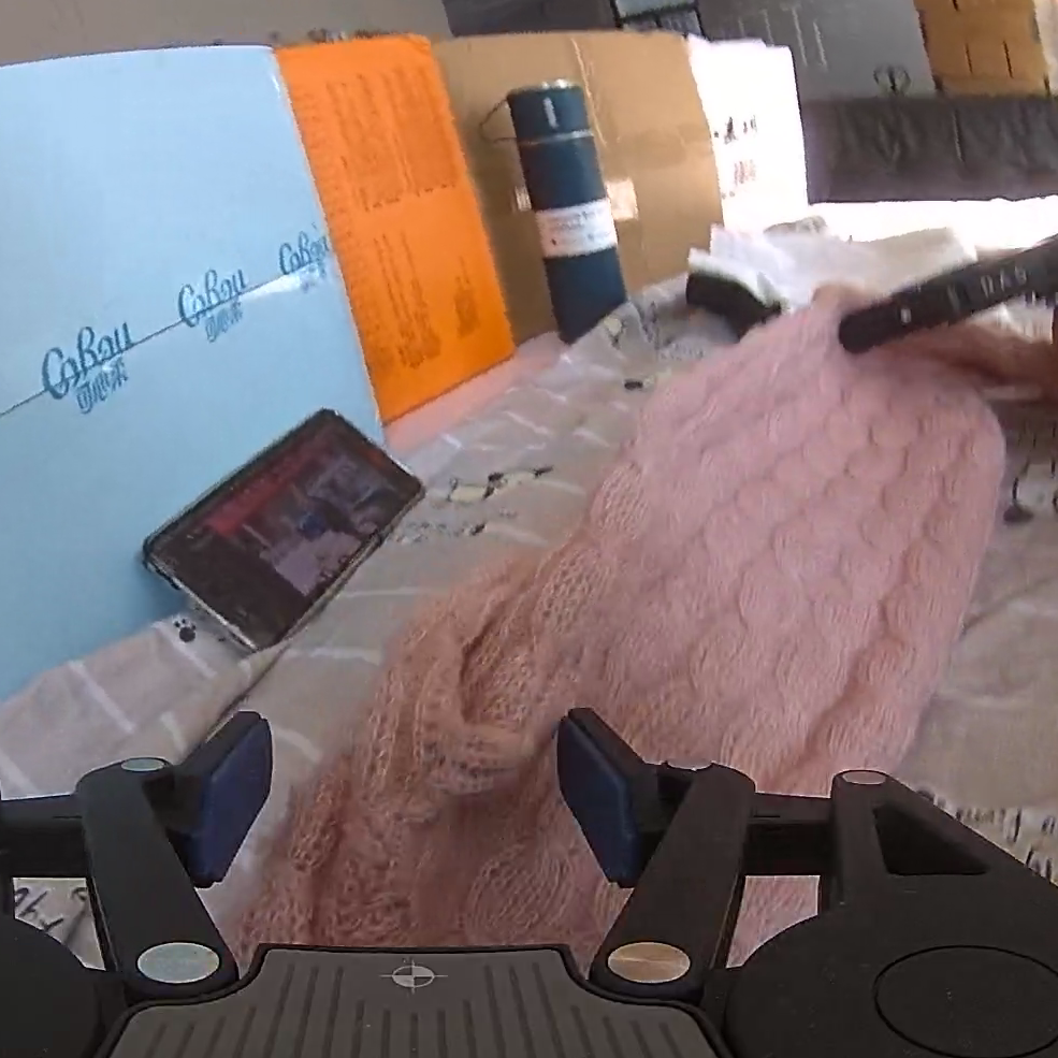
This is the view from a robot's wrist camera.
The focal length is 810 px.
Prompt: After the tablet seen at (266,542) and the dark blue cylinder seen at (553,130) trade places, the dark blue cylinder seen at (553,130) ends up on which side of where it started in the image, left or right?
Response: Left

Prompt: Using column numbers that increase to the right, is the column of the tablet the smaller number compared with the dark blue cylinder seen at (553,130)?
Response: Yes

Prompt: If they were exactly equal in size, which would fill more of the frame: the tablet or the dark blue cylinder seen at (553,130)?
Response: The tablet

